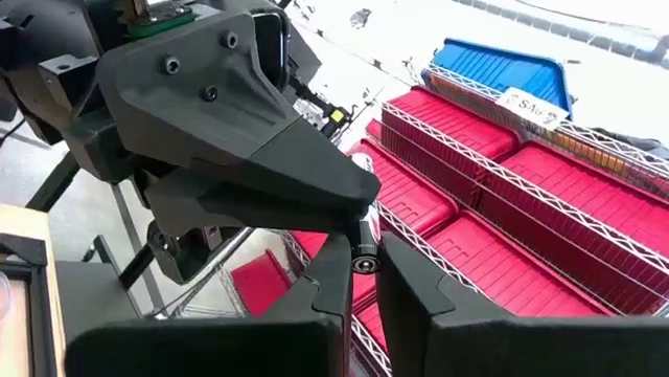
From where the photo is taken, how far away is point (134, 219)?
91.11 inches

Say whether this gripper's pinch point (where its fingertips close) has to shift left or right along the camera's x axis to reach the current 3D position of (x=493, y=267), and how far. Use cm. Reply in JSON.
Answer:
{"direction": "right", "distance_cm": 45.7}

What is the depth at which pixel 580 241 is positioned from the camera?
86.1 cm

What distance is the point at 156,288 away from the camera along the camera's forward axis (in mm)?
1906

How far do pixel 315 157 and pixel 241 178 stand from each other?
0.085 ft

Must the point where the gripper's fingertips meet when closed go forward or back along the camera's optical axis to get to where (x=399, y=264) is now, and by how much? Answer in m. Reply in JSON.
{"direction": "back", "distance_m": 0.031}

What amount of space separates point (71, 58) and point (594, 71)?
2382mm

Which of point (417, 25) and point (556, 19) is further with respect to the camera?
point (417, 25)

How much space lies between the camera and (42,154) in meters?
2.143

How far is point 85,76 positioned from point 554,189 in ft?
3.620

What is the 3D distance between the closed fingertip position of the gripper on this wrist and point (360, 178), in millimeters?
23

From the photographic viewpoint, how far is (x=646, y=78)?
1.730 meters

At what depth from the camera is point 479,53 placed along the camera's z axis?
1.345 metres

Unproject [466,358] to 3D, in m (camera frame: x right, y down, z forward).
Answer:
(0.018, 0.023, 0.046)

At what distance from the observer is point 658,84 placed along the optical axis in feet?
5.549

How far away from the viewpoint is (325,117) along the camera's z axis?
1.282 m

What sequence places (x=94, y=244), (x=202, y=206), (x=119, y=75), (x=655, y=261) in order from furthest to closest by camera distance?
(x=94, y=244) > (x=655, y=261) > (x=202, y=206) > (x=119, y=75)

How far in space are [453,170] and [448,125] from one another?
0.189m

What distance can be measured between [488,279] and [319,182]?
995mm

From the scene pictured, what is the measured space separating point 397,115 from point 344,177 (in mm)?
1300

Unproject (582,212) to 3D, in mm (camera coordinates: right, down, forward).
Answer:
(637, 59, 857)

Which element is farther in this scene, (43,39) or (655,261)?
(655,261)

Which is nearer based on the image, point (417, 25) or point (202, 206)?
point (202, 206)

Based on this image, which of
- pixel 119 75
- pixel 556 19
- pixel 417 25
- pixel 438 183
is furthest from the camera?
pixel 417 25

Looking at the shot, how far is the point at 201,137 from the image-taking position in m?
0.110

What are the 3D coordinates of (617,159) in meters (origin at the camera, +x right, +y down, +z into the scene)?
(0.764, -0.078, 0.903)

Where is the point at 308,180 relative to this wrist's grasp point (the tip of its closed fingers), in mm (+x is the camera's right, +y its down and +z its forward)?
(-18, -21, 2)
